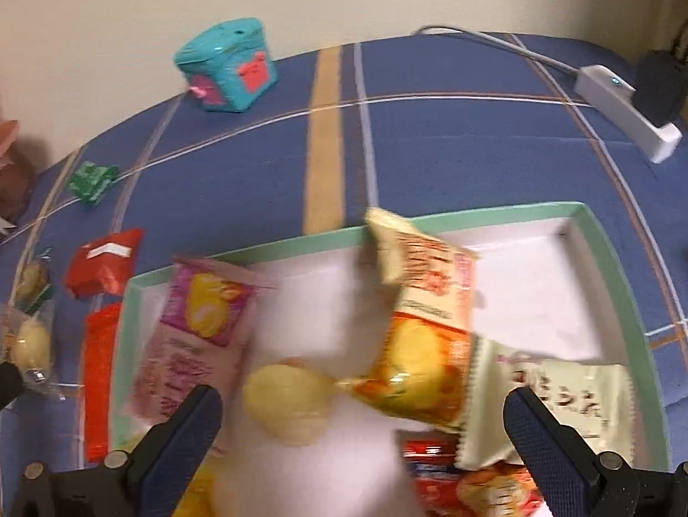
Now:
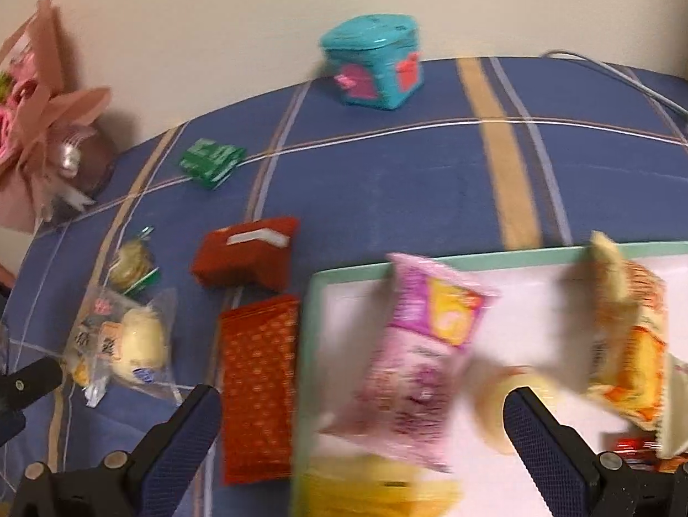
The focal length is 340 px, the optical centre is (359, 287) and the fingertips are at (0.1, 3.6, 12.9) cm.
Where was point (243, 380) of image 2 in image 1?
[95, 377]
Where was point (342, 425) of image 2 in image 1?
[134, 411]
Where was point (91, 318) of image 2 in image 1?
out of view
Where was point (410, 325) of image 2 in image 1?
[169, 320]
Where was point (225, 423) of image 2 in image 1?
[84, 414]
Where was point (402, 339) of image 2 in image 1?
[163, 333]
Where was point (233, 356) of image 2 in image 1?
[89, 356]
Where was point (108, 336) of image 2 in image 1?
[8, 345]
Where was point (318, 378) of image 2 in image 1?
[124, 372]
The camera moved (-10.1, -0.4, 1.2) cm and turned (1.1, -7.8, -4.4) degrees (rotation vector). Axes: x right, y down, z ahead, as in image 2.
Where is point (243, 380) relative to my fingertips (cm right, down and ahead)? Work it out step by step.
In image 1: (95, 377)
Lens distortion: too large to triangulate
Estimated depth ≈ 20.3 cm
Right of the camera ≈ -7.4 cm
Down from the camera ≈ 5.9 cm
Offset = (right, down, depth) - fingertips = (-7.4, 5.9, 20.3) - (0.1, 3.6, 12.9) = (-7.5, 2.3, 7.4) cm
Between the fingers? no
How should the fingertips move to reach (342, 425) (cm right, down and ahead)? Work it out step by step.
In image 1: (134, 411)
Lens distortion: too large to triangulate
Estimated depth ≈ 15.4 cm
Right of the camera ≈ -0.8 cm
Down from the camera ≈ 6.6 cm
Offset = (right, down, depth) - fingertips = (-0.8, 6.6, 15.4) - (0.1, 3.6, 12.9) = (-0.9, 3.0, 2.5) cm
Between the fingers? no
